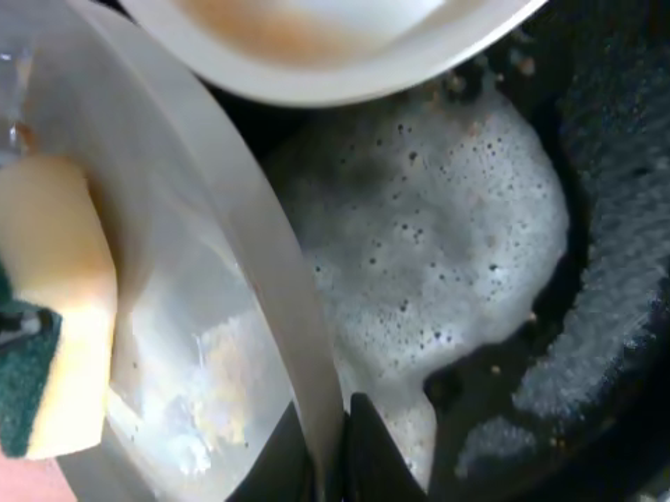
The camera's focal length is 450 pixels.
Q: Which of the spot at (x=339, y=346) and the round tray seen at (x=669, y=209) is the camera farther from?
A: The spot at (x=339, y=346) is the more distant one.
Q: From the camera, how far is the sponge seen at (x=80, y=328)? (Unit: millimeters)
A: Its depth is about 126 millimeters.
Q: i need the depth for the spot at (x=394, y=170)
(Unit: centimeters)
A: 14.3 centimeters.
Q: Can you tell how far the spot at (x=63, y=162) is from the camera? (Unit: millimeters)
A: Somewhere near 129 millimeters.
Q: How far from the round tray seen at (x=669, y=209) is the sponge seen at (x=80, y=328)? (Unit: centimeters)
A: That's roughly 16.0 centimeters.
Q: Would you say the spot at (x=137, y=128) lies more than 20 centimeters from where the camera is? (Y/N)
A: N
